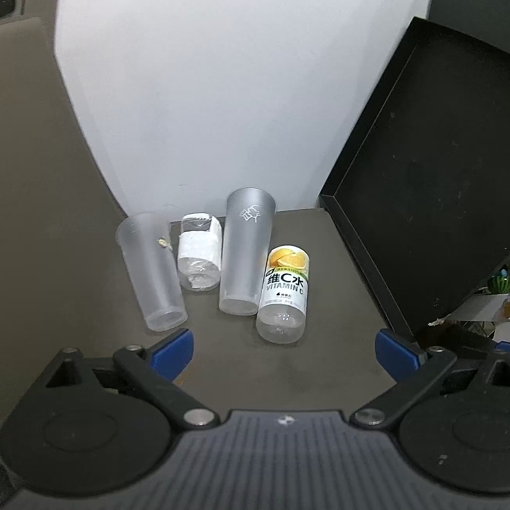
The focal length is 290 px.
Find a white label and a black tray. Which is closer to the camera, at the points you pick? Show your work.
White label: at (199, 255), depth ≈ 37.8 cm
Black tray: at (456, 177), depth ≈ 33.6 cm
Compare the depths: 33.6 < 37.8
Closer to the camera: black tray
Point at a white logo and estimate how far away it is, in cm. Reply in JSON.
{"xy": [250, 213], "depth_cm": 42.3}
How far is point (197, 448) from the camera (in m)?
0.049
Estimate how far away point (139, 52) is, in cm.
30.2
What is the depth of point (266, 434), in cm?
5.5
